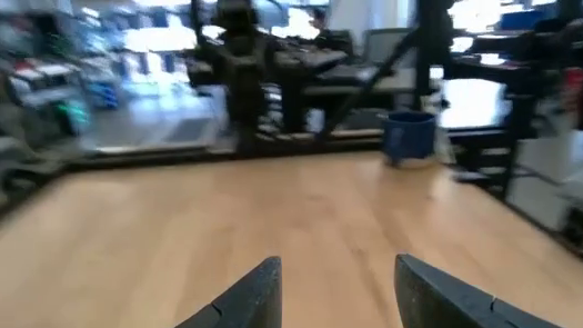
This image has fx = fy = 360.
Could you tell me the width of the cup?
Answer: 8.7 cm
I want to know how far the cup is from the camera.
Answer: 61.2 cm
